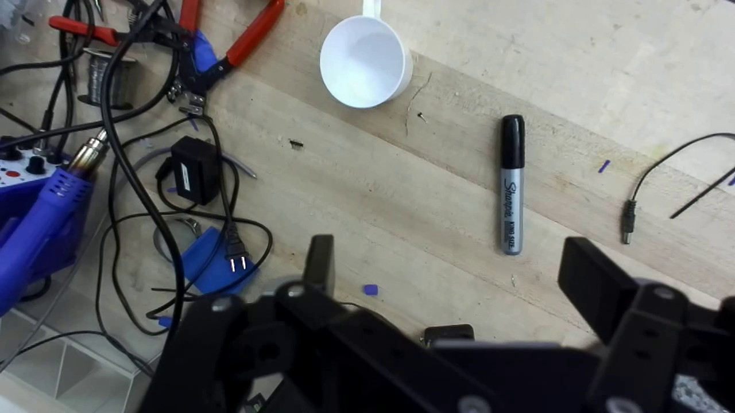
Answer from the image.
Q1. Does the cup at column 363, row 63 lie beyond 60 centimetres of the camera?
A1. nope

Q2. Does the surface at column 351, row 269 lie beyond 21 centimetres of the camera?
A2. yep

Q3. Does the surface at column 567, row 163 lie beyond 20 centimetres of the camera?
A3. yep

